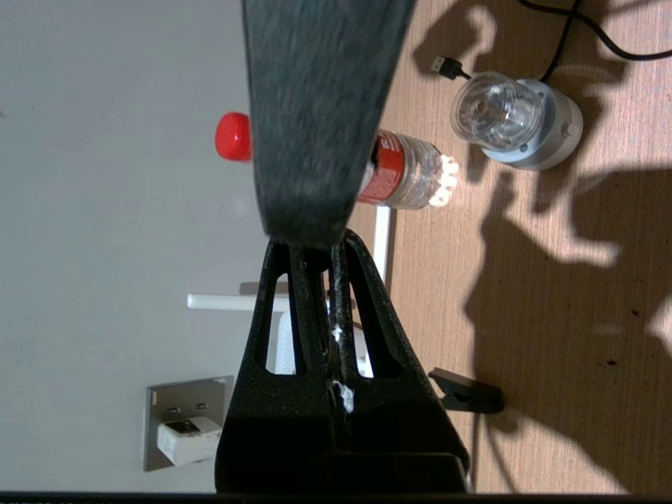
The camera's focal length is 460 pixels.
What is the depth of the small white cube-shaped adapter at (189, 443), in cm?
46.0
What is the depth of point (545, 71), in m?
0.375
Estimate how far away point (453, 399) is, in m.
0.423
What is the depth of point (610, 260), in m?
0.332
